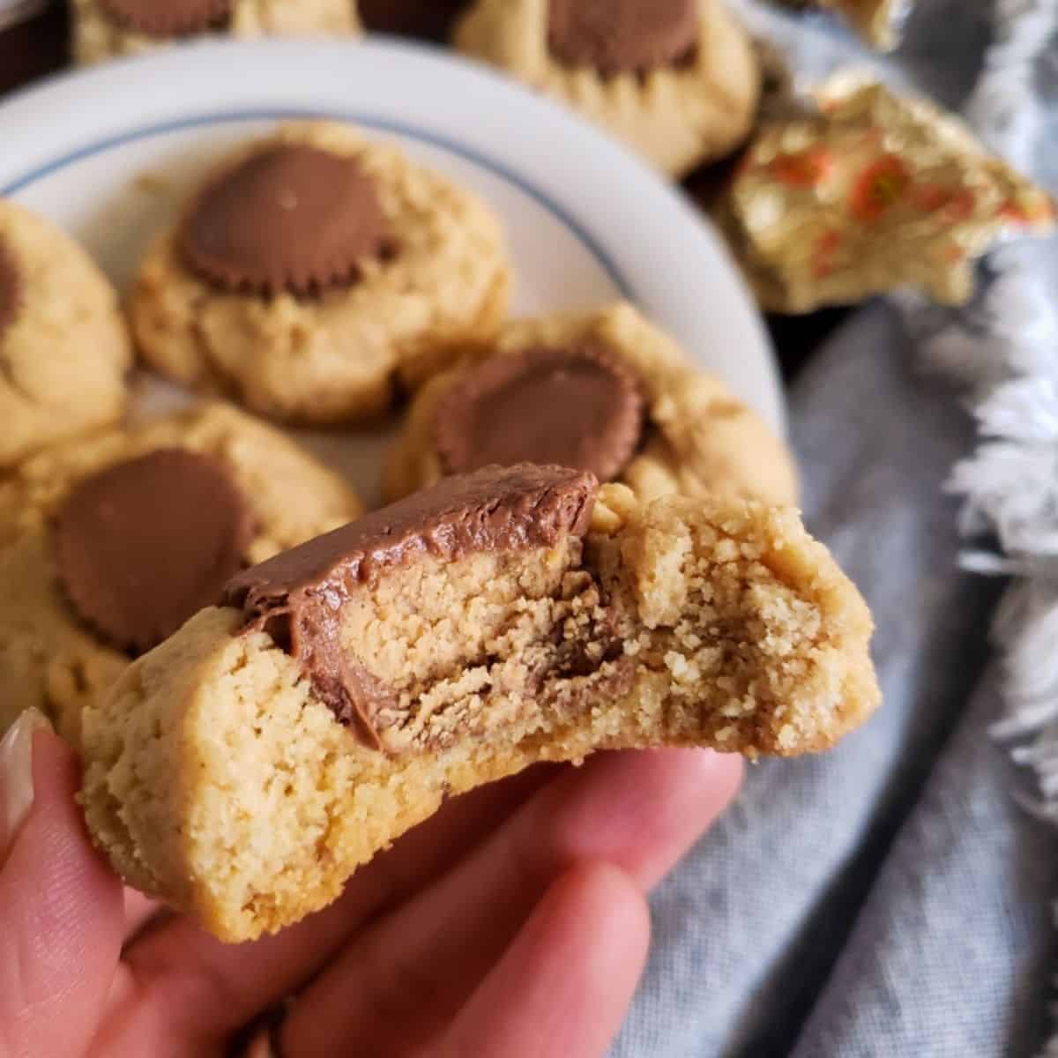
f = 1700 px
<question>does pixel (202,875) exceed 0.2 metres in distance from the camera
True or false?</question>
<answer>False</answer>
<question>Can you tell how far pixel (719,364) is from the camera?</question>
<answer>0.170 metres</answer>
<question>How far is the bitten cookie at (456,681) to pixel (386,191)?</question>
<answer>0.073 metres</answer>
